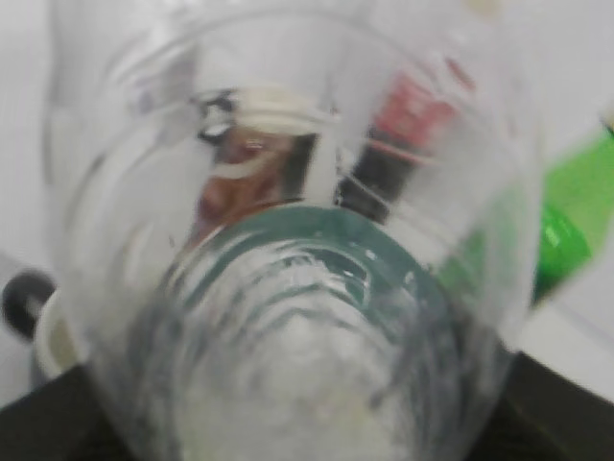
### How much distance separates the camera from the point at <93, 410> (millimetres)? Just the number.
67

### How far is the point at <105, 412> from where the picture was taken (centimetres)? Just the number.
6.7

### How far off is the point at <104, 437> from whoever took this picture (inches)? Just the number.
2.4

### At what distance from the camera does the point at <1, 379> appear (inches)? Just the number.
9.5

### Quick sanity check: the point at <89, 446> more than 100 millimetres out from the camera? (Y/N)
N

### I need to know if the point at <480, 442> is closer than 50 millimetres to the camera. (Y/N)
N

